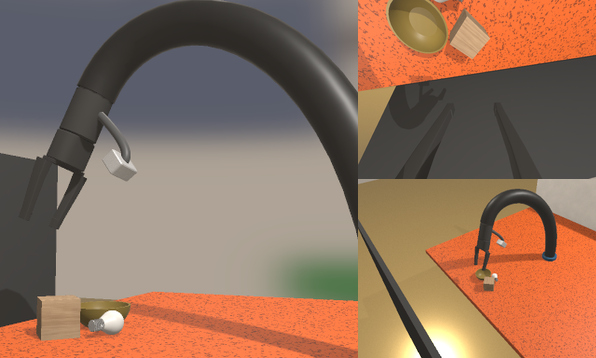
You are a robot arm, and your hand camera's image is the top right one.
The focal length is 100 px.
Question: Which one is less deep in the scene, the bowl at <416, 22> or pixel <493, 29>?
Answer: bowl at <416, 22>

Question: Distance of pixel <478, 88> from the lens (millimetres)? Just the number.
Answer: 684

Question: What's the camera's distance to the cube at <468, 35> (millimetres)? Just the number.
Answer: 172

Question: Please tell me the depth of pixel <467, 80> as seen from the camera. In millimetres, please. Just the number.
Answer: 741

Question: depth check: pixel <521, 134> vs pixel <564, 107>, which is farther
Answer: pixel <564, 107>

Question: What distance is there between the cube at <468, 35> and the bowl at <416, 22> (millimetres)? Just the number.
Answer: 106

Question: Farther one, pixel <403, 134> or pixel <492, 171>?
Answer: pixel <403, 134>

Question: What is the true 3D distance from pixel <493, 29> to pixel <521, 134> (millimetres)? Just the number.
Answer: 485

